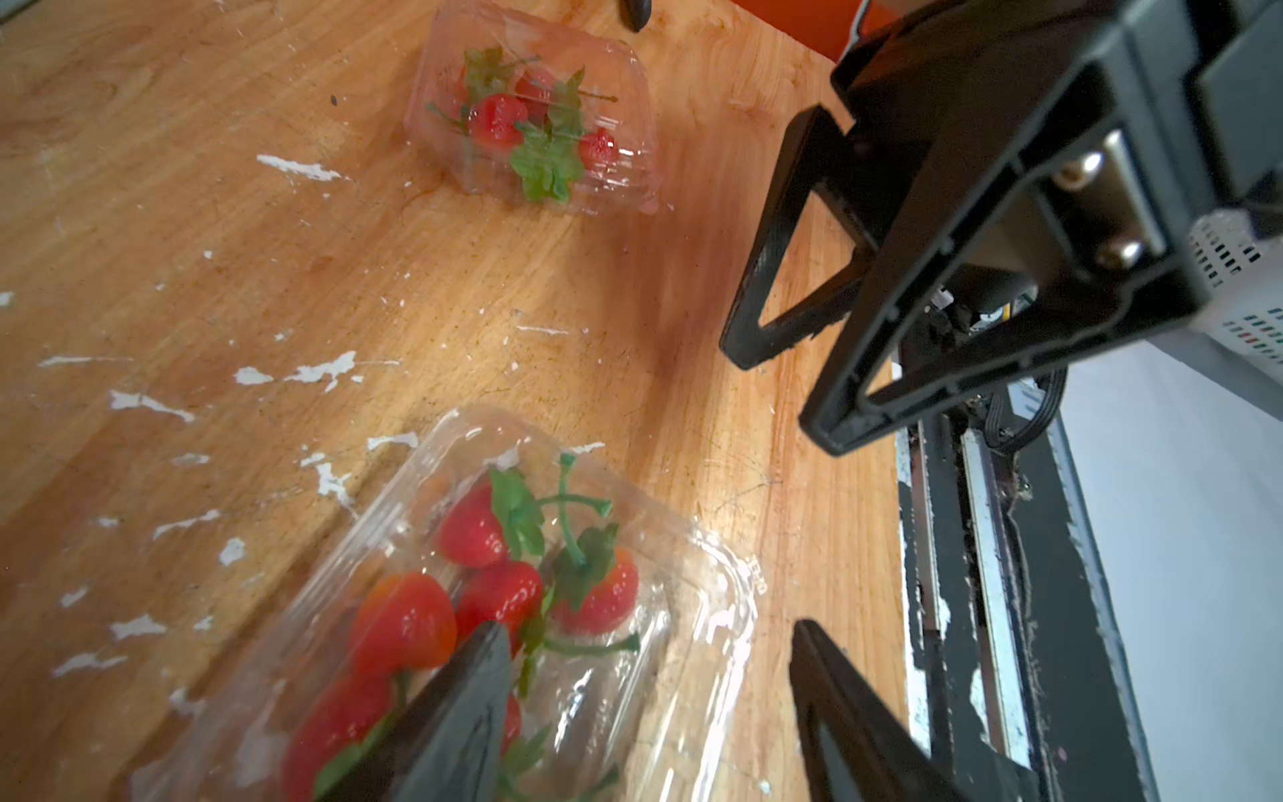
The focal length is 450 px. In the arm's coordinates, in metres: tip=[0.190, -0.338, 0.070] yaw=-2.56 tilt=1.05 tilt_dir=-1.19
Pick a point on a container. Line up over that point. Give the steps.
Container: pixel (635, 711)
Where the gripper would land: (593, 654)
Offset right in the image ≈ 0.014 m
Offset up in the image ≈ -0.014 m
Image right, in the arm's axes = (cos(yaw), sin(yaw)) = (cos(-2.56), sin(-2.56)) = (-0.836, -0.549)
Image up, in the arm's axes = (-sin(yaw), cos(yaw)) = (0.549, -0.836)
Move = offset right * image right + offset up * image up = 0.014 * (-0.836, -0.549) + (-0.014) * (0.549, -0.836) = (-0.019, 0.004) m
Goal = tip + move = (0.190, -0.338) + (-0.019, 0.004) = (0.171, -0.334) m
Length of the move = sqrt((-0.019)^2 + 0.004^2) = 0.019 m
Already lined up (within 0.02 m)? 0.019 < 0.02, so yes
